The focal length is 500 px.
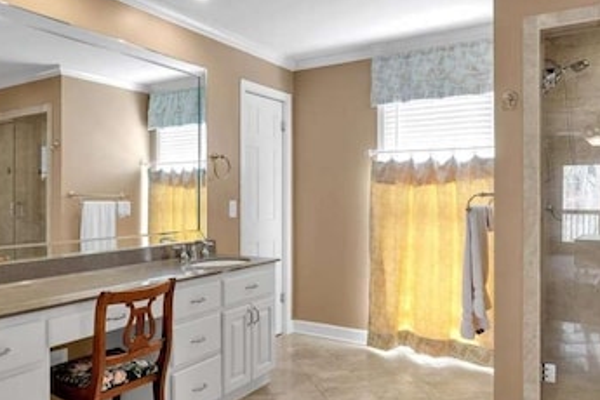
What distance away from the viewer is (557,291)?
2837 mm

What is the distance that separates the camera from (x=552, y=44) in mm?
2795

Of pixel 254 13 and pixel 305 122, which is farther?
pixel 305 122

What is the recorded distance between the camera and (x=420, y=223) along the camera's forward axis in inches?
159

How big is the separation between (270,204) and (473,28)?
2106mm

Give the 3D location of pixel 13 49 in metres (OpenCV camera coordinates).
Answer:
(-1.44, -0.75, 2.39)

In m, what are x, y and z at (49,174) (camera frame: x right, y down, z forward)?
(-1.35, -0.14, 2.57)

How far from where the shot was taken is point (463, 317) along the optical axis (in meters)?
3.48

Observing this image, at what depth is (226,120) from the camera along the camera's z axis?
3.80 meters

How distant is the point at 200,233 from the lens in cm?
355

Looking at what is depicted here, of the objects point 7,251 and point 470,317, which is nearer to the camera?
point 7,251

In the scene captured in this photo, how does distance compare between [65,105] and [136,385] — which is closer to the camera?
[136,385]

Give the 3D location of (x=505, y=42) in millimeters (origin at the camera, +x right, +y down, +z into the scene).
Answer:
(1074, -834, 2761)

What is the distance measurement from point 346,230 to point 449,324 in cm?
112

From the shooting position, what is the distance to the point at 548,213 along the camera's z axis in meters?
2.81

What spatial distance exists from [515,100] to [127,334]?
225cm

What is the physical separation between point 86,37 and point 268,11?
1.25 metres

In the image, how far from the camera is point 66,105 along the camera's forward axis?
2.69 metres

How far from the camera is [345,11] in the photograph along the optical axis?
3.45 metres

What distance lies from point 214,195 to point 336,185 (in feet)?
4.10

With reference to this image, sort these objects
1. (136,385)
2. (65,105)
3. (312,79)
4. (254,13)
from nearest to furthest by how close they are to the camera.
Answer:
1. (136,385)
2. (65,105)
3. (254,13)
4. (312,79)

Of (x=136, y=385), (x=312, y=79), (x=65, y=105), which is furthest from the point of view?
(x=312, y=79)

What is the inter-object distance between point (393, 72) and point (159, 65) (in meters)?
1.91
